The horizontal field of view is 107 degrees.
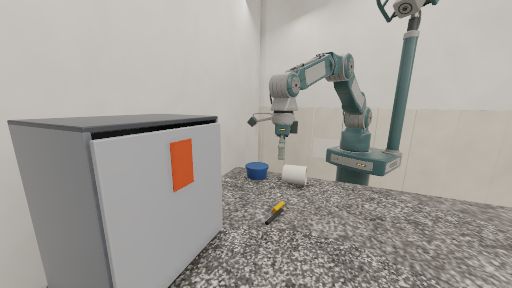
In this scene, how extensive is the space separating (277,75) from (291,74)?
0.04 meters

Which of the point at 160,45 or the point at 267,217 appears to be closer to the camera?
the point at 267,217

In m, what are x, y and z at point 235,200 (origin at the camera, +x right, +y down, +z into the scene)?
(-0.071, 0.196, 0.657)

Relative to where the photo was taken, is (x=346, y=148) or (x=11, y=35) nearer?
(x=11, y=35)

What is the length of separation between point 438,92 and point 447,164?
0.65 m

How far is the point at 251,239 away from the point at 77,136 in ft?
1.32

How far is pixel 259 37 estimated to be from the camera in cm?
210.9

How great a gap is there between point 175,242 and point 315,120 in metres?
1.95

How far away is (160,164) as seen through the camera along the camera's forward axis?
28.8cm

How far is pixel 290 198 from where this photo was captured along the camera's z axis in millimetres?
677

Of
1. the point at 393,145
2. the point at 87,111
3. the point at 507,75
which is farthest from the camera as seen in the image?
the point at 507,75

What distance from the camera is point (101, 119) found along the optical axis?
29.7 cm

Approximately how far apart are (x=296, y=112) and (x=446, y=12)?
4.694ft

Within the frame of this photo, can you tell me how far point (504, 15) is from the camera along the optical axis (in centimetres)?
142.1

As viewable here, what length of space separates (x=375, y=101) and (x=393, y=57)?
401mm

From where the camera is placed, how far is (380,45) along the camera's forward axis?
5.684ft

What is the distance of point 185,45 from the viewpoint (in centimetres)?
110.6

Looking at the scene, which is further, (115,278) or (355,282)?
(355,282)

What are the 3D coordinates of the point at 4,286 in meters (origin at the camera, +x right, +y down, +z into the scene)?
(-0.727, 0.412, 0.546)

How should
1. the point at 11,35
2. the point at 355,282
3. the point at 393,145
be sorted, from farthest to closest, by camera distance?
the point at 393,145, the point at 11,35, the point at 355,282

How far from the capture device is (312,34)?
6.310 feet

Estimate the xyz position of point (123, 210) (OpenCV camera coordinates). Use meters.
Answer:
(-0.169, 0.085, 0.241)

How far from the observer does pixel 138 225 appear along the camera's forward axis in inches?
10.36
